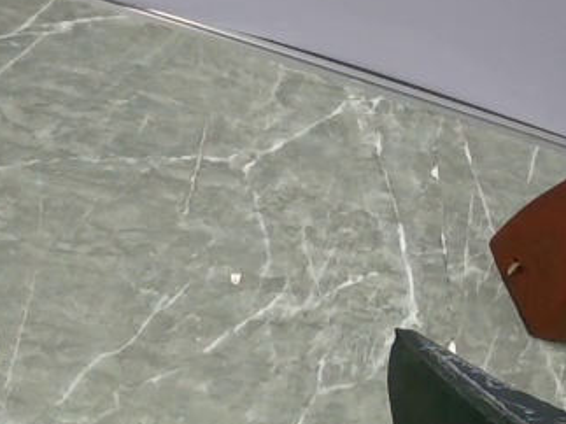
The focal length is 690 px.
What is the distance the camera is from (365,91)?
0.71m

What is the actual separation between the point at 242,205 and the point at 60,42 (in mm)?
226

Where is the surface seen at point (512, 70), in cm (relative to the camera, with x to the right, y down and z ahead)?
(23.4, -14.4, 74.1)

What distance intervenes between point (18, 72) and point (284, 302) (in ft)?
0.97

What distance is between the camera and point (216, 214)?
0.54m

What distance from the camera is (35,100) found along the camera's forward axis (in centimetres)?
55.1

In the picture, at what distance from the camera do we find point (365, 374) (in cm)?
49.5

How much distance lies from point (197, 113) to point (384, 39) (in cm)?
22.4

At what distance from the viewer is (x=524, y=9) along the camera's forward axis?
69.0 centimetres

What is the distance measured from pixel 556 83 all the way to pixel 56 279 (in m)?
0.56

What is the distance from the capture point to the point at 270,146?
2.012 ft

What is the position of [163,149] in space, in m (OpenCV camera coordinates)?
(-0.099, -0.051, 0.566)

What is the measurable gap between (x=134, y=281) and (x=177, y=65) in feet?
0.80

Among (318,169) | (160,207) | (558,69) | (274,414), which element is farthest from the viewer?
(558,69)

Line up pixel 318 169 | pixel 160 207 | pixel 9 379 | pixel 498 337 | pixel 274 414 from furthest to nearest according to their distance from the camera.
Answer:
pixel 318 169 → pixel 498 337 → pixel 160 207 → pixel 274 414 → pixel 9 379

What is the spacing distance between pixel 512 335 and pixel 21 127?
42.7 cm

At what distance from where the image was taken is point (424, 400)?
0.405ft

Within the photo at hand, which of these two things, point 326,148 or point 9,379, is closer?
point 9,379

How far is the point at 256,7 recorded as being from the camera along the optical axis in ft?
2.27

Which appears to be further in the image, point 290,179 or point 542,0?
point 542,0

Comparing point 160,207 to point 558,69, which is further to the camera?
point 558,69

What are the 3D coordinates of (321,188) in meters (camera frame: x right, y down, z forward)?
(0.032, -0.019, 0.601)

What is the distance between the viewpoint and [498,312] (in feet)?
1.90
